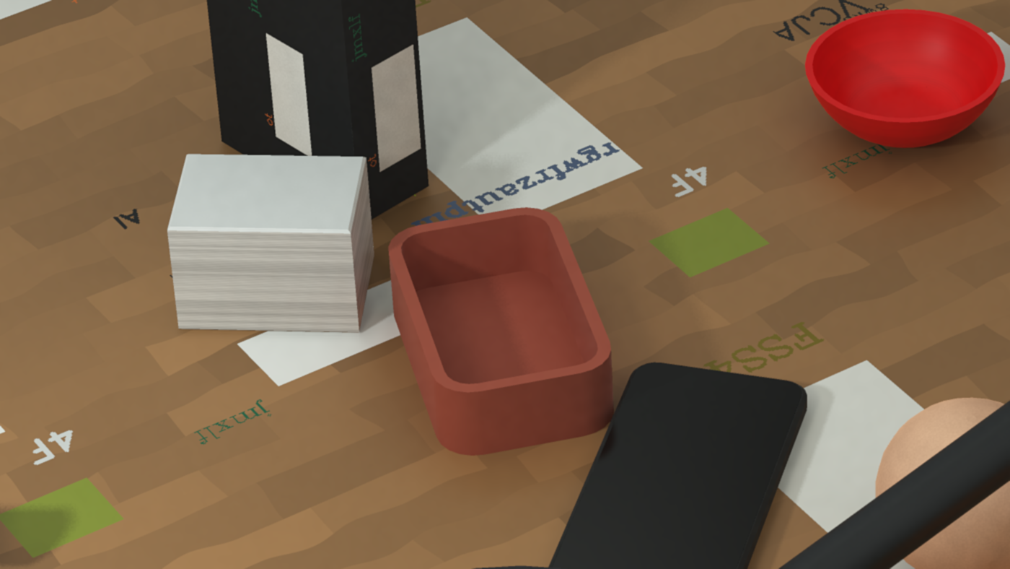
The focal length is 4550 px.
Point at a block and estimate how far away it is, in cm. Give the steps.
Pixel: (271, 242)
Endpoints: (269, 330), (272, 155)
Size in pixels = √((272 - 269)² + (330 - 155)²) = 175 px
True size ≈ 6.8 cm
Distance from the camera = focal length · true size / size in pixels = 4550 · 6.8 / 175 = 176.8 cm
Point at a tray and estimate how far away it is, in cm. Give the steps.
Pixel: (501, 331)
Endpoints: (405, 348), (597, 312)
Size in pixels = √((597 - 405)² + (348 - 312)²) = 195 px
True size ≈ 7.5 cm
Distance from the camera = focal length · true size / size in pixels = 4550 · 7.5 / 195 = 175.0 cm
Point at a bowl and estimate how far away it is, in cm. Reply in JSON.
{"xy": [905, 75], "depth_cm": 186.5}
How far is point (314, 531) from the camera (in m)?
1.66
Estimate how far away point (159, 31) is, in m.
1.93
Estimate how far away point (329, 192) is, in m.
1.75
